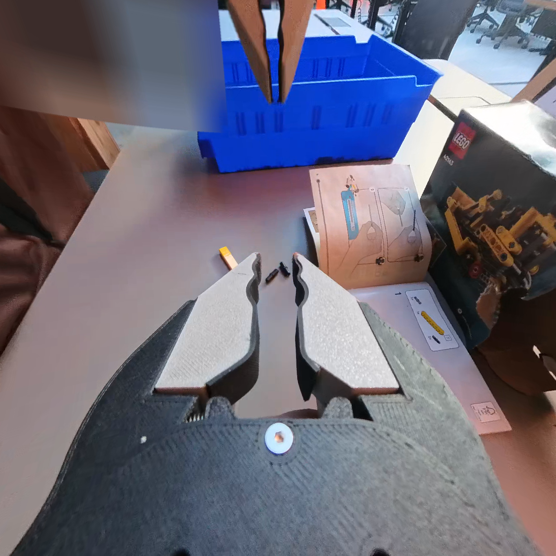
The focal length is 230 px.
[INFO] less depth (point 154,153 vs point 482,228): point 482,228
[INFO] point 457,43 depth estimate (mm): 3529
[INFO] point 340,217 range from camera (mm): 210
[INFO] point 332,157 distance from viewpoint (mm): 341
